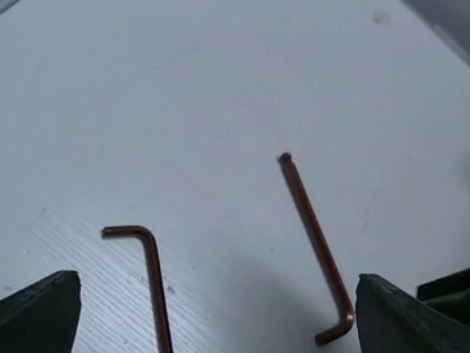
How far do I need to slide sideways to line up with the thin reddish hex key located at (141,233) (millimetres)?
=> left: 70 millimeters
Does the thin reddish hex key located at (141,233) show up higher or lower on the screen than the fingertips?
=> higher
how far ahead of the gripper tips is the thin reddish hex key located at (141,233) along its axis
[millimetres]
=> 172 millimeters
